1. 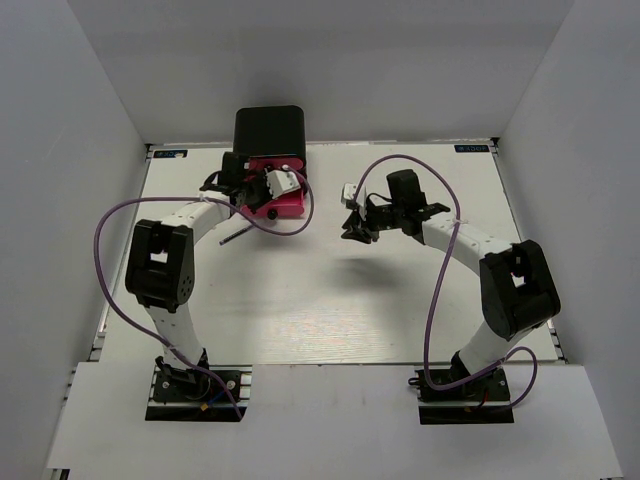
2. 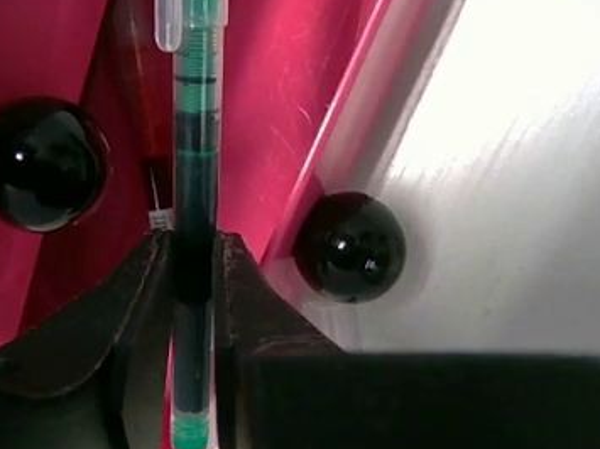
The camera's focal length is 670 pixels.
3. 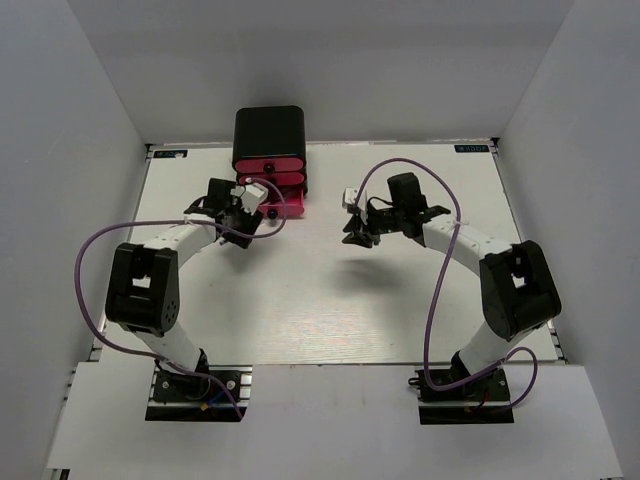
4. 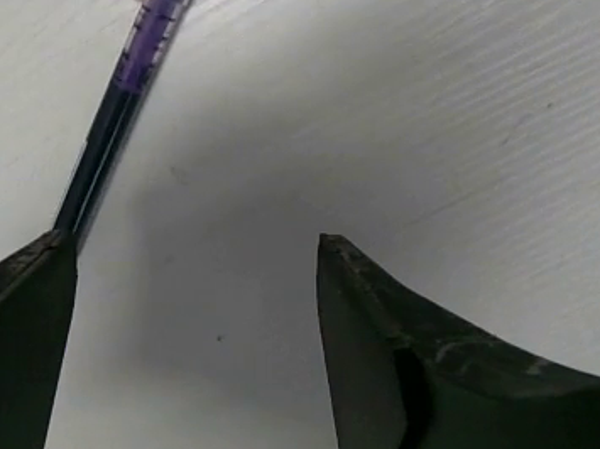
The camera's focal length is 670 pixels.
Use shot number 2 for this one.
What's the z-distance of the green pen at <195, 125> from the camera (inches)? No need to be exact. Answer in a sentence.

The depth at the green pen at <195, 125> is 5 inches.

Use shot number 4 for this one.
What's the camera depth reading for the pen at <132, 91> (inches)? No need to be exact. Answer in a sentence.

From where the picture was taken, the pen at <132, 91> is about 7 inches away.

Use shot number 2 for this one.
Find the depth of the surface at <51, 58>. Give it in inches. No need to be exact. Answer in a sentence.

Along the camera's viewing axis, the surface at <51, 58> is 6 inches out.

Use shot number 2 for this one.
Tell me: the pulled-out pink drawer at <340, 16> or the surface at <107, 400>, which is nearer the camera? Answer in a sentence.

When the pulled-out pink drawer at <340, 16> and the surface at <107, 400> are compared by distance to the camera, the closer is the surface at <107, 400>.

